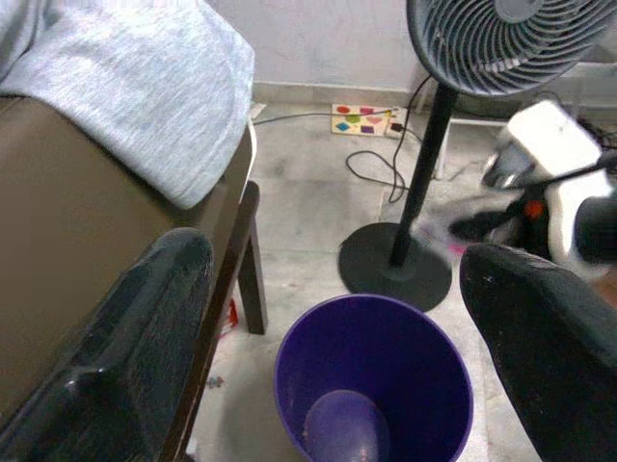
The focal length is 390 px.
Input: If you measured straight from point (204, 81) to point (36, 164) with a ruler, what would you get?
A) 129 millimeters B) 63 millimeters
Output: A)
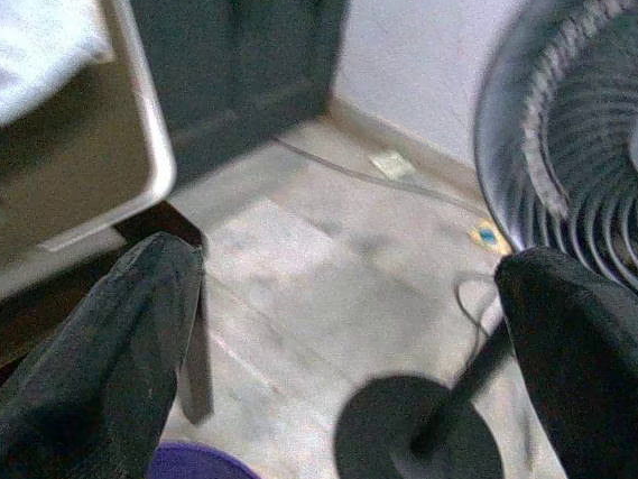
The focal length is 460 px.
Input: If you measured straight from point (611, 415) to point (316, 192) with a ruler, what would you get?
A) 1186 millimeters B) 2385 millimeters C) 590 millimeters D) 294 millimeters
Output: A)
